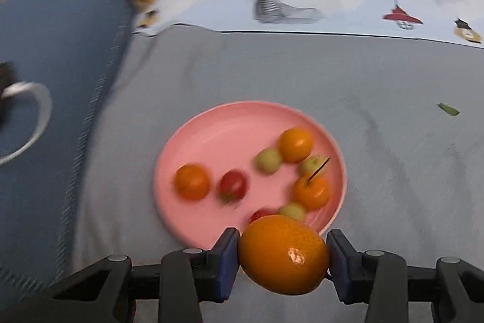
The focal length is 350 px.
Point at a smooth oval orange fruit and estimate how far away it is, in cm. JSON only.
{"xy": [283, 254], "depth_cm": 12.5}
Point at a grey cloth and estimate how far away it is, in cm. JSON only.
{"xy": [438, 185], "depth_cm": 38.0}
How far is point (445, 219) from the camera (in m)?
0.35
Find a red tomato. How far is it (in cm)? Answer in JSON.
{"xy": [234, 185], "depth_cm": 34.2}
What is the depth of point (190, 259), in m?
0.10
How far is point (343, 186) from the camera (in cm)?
34.7
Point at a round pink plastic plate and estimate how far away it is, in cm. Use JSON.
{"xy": [223, 138], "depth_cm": 39.7}
